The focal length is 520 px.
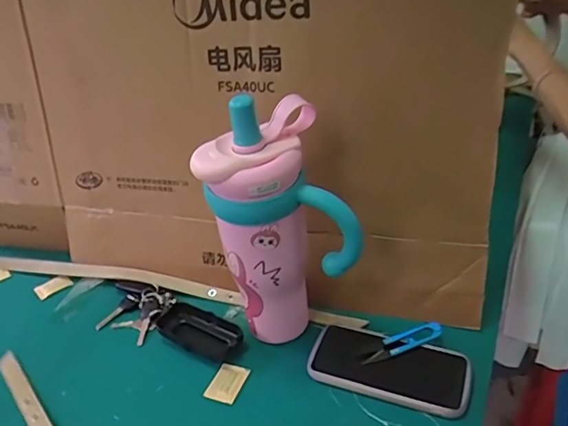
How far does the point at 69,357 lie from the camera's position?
658mm

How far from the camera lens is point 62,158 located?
29.07 inches

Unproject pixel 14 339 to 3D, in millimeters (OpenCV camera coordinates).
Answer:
(-356, 167, 686)

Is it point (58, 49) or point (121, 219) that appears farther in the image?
point (121, 219)

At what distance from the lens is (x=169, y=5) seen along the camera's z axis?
24.51 inches

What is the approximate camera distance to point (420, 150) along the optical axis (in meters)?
0.562

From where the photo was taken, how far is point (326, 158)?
683 millimetres

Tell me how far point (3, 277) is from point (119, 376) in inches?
12.46

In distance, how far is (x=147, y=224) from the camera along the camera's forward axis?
2.420 ft

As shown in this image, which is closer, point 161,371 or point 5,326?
point 161,371

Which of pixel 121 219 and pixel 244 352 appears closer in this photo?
pixel 244 352

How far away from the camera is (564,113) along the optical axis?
3.167 ft

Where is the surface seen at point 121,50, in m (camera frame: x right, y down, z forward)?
(-0.205, -0.205, 0.657)

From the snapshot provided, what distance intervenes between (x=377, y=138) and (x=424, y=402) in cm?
28.8

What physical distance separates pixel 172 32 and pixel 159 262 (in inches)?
12.64

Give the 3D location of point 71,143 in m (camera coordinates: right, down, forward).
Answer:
(-0.295, -0.097, 0.722)

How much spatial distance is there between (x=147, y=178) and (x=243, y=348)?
0.865ft

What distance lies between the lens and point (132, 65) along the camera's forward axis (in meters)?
0.663

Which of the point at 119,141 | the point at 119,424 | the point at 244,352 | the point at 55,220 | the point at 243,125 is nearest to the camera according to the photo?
the point at 243,125

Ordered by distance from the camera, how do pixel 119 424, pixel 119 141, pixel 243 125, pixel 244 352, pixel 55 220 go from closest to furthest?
pixel 243 125
pixel 119 424
pixel 244 352
pixel 119 141
pixel 55 220

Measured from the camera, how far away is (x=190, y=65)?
640 mm

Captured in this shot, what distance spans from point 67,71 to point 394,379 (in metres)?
0.556

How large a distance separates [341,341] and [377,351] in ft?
0.149
